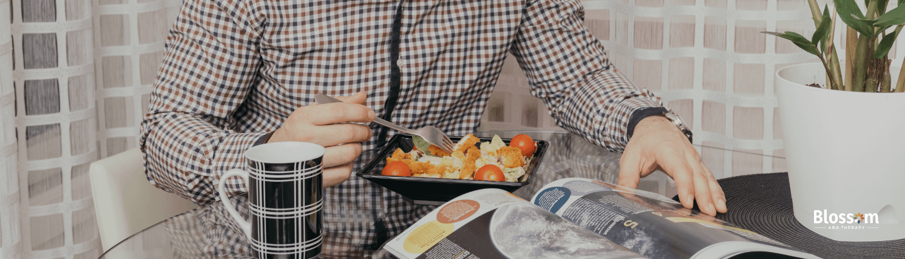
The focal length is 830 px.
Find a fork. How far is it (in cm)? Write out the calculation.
Pixel: (423, 131)
Edge pixels: (314, 95), (453, 144)
Size in the image = sqrt((453 - 314)^2 + (144 - 95)^2) = 147 px
True size ≈ 17.8 cm
Distance = focal length * true size / size in the image = 830 * 17.8 / 147 = 100.5 cm
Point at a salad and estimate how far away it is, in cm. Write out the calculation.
Pixel: (466, 159)
Edge pixels: (386, 163), (533, 156)
Size in the image = sqrt((533 - 386)^2 + (163 - 156)^2) = 147 px
True size ≈ 16.7 cm
Distance = focal length * true size / size in the image = 830 * 16.7 / 147 = 94.3 cm
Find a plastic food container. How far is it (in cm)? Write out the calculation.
Pixel: (437, 185)
Edge pixels: (356, 174), (533, 176)
Size in the image = sqrt((533 - 356)^2 + (176 - 174)^2) = 177 px
True size ≈ 19.0 cm
Distance = focal length * true size / size in the image = 830 * 19.0 / 177 = 89.1 cm
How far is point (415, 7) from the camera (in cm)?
115.2
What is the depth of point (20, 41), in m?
1.255
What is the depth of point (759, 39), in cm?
133.7
